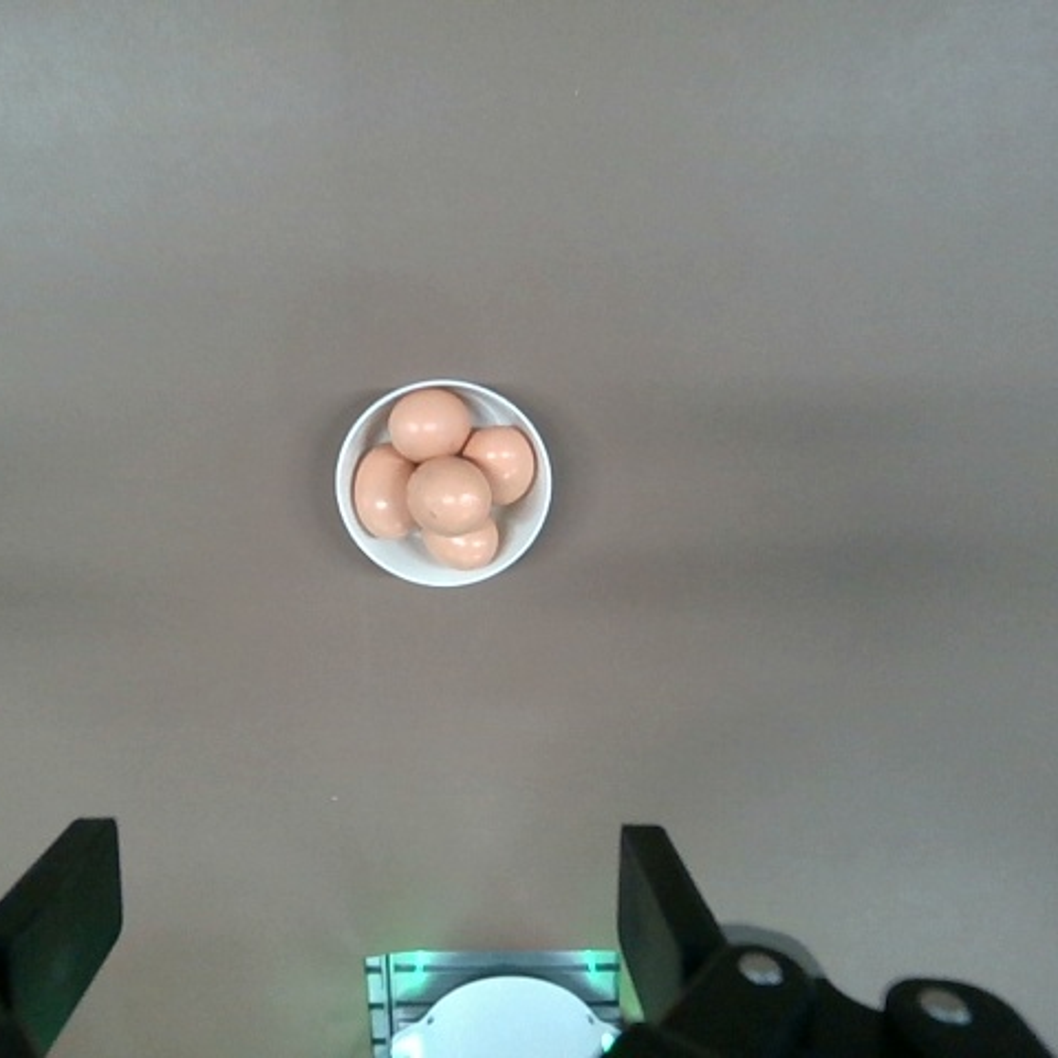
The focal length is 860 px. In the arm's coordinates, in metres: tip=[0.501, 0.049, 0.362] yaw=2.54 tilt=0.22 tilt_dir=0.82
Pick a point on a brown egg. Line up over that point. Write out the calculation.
Brown egg: pixel (450, 494)
Going straight down, the gripper lands at: (424, 458)
Offset right in the picture: about 0.013 m
Offset up in the picture: about -0.014 m
Picture right, in the arm's axes = (cos(yaw), sin(yaw)) = (cos(2.54), sin(2.54)) = (-0.824, 0.566)
Picture up, in the arm's axes = (-sin(yaw), cos(yaw)) = (-0.566, -0.824)
Move = offset right * picture right + offset up * picture up = 0.013 * (-0.824, 0.566) + (-0.014) * (-0.566, -0.824) = (-0.003, 0.019) m
New position = tip + move = (0.501, 0.049) + (-0.003, 0.019) = (0.498, 0.068) m
Length of the move = sqrt((-0.003)^2 + 0.019^2) = 0.019 m
Lined up already (within 0.02 m)? 0.019 < 0.02, so yes
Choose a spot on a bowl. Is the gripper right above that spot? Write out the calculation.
Bowl: pixel (406, 556)
Going straight down, the gripper lands at: (424, 458)
Offset right in the picture: about -0.012 m
Offset up in the picture: about -0.063 m
Picture right, in the arm's axes = (cos(yaw), sin(yaw)) = (cos(2.54), sin(2.54)) = (-0.824, 0.566)
Picture up, in the arm's axes = (-sin(yaw), cos(yaw)) = (-0.566, -0.824)
Move = offset right * picture right + offset up * picture up = -0.012 * (-0.824, 0.566) + (-0.063) * (-0.566, -0.824) = (0.046, 0.045) m
New position = tip + move = (0.501, 0.049) + (0.046, 0.045) = (0.547, 0.094) m
Length of the move = sqrt(0.046^2 + 0.045^2) = 0.064 m
Lined up (within 0.02 m)? 0.064 >= 0.02, so no
